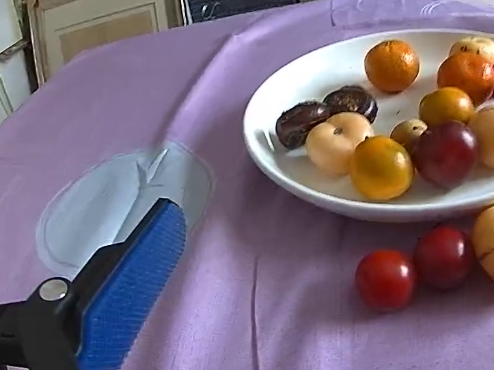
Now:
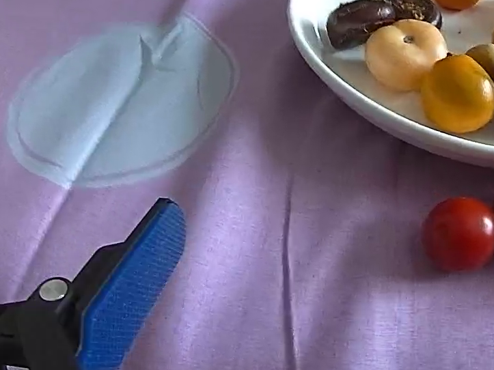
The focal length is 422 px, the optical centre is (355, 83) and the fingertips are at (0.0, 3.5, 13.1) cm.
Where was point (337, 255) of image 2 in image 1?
[292, 310]
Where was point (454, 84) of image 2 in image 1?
[372, 162]
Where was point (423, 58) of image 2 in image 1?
[349, 144]
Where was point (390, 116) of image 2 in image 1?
[323, 198]
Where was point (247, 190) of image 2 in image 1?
[222, 270]
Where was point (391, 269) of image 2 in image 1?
[334, 315]
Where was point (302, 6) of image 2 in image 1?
[254, 119]
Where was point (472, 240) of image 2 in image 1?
[393, 285]
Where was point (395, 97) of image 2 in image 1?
[337, 180]
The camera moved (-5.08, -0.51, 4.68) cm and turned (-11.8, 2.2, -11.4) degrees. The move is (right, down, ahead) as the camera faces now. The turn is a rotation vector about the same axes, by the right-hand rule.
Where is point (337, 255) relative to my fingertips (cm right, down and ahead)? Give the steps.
Match in image 1: (292, 310)
Lens distortion: too large to triangulate
Depth by eye ≈ 16.2 cm
Right of the camera ≈ -0.7 cm
Down from the camera ≈ 7.1 cm
From the fingertips = (right, down, depth) - fingertips = (-0.7, 7.1, 16.2) - (0.0, 3.5, 13.1) = (-0.7, 3.6, 3.1) cm
Between the fingers? no
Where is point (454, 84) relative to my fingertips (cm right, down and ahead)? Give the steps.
Match in image 1: (372, 162)
Lens distortion: small
Without the rotation = (372, 162) rotated by (11.8, -2.2, 11.4) degrees = (349, 75)
Shift in x = 349 - 454 = -105 px
Pixels from centre = 349 - 355 = -6 px
Depth = (focal length * move right - pixels from centre * move ahead) / shift = (422 * (-5.08) - (-6) * 4.68) / (-105) = (-2143.76 - (-28.08)) / (-105) = -2115.68 / (-105) = 20.1 cm
Right of the camera = (x - centre x) * depth / focal length = (454 - 355) * 20.1 / 422 = 4.7 cm
Down from the camera = (y - centre y) * depth / focal length = (84 - 83) * 20.1 / 422 = 0.0 cm
From the fingertips = (right, down, depth) - fingertips = (4.7, 0.0, 20.1) - (0.0, 3.5, 13.1) = (4.7, -3.5, 7.0) cm
Between the fingers? no
